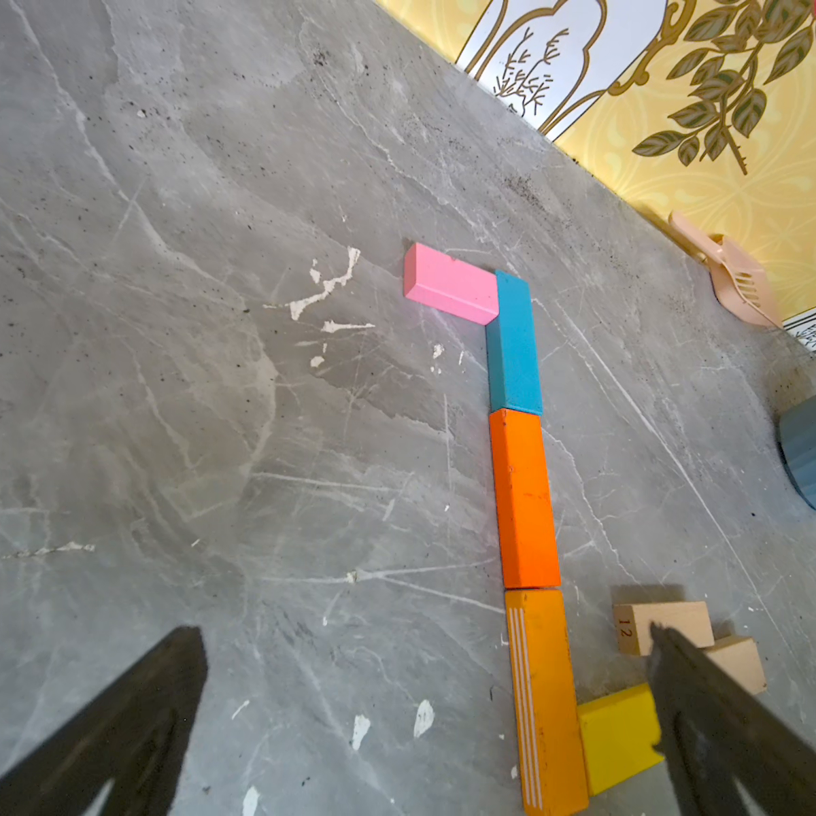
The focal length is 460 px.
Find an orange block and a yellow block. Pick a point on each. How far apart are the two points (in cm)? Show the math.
Orange block: pixel (525, 517), depth ≈ 24.3 cm
Yellow block: pixel (620, 721), depth ≈ 23.2 cm
Offset in the image plane ≈ 10.5 cm
Depth offset = 24.3 - 23.2 = 1.1 cm
Distance = sqrt(offset in the image plane^2 + depth offset^2) = sqrt(10.5^2 + 1.1^2) = 10.6 cm
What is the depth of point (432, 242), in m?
0.29
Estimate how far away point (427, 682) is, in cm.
20.1
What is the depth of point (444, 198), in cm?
31.4
